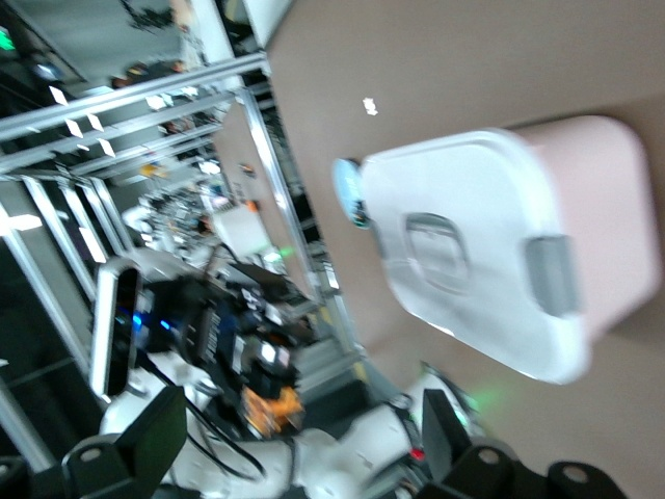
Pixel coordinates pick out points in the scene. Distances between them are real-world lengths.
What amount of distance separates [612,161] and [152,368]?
45.5 centimetres

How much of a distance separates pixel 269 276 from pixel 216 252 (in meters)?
0.12

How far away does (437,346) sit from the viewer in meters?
0.94

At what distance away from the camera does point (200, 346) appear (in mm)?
366

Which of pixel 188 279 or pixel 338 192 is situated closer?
pixel 188 279

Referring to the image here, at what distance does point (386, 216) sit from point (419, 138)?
0.704 ft

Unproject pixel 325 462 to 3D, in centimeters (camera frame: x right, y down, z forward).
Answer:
(-2.0, 45.2, 85.6)

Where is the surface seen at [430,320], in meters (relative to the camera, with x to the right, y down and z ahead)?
(0.131, 0.096, 0.553)

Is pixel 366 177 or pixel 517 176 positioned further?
pixel 366 177

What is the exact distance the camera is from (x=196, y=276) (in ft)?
1.34

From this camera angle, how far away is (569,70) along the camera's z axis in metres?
0.39

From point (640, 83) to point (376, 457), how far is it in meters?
0.82

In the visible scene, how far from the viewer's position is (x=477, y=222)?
14.76 inches

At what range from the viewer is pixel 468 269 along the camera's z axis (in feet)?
1.38

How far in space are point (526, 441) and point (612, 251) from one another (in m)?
0.54

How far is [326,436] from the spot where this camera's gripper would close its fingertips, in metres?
0.84

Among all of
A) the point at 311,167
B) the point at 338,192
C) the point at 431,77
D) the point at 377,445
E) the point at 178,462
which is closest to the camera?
the point at 431,77

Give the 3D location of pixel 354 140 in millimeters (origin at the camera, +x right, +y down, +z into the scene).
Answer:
(45, -253, 923)

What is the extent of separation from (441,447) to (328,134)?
39.83 inches

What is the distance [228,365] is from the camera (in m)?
0.35

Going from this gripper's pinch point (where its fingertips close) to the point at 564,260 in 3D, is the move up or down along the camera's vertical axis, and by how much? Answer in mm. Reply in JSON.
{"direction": "up", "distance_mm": 52}

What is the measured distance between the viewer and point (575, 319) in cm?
33.1

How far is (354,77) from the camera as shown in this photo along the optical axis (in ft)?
2.64

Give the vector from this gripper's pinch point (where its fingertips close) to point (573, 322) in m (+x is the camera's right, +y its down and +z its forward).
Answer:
(0.209, 0.000, 0.168)

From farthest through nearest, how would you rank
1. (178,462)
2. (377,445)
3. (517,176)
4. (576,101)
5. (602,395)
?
(377,445)
(178,462)
(602,395)
(576,101)
(517,176)

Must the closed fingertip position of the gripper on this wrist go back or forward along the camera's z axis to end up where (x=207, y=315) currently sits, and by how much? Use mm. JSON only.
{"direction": "forward", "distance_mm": 209}

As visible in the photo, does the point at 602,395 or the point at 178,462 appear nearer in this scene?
the point at 602,395
